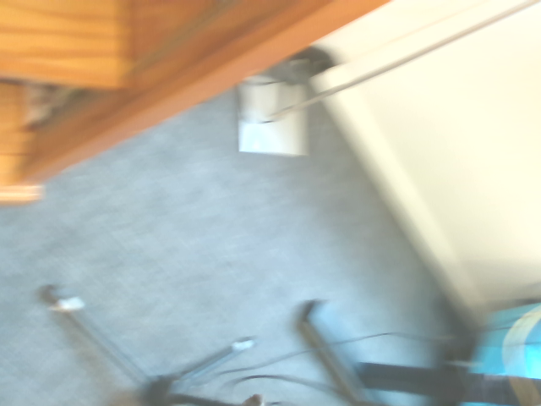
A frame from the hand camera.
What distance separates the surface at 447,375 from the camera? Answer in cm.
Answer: ~147.8 centimetres
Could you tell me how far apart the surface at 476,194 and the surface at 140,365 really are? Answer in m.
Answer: ~1.276 metres
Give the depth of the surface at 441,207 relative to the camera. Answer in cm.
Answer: ~193.8 centimetres
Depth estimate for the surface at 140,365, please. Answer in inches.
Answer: ~45.9 inches
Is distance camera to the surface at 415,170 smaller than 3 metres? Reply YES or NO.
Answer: YES
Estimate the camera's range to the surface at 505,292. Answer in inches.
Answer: ~82.3 inches
